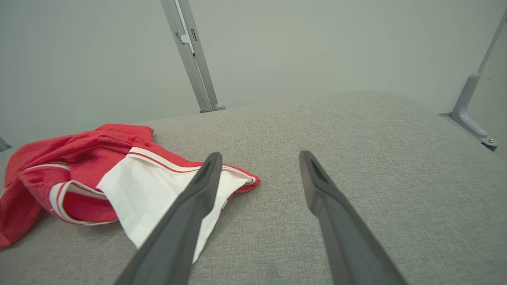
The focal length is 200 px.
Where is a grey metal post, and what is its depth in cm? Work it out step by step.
Location: (194, 59)
Endpoints: (181, 58), (202, 51)
Apparent size = sqrt((202 - 181)**2 + (58 - 51)**2) = 22 px
Physical size ~ 7.4 cm
Distance = focal length * physical size / apparent size = 200 * 7.4 / 22 = 67.3 cm
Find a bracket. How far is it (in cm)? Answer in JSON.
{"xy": [462, 109], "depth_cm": 71.1}
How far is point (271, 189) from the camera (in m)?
0.227
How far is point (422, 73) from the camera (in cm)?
66.3
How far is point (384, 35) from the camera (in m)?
0.600
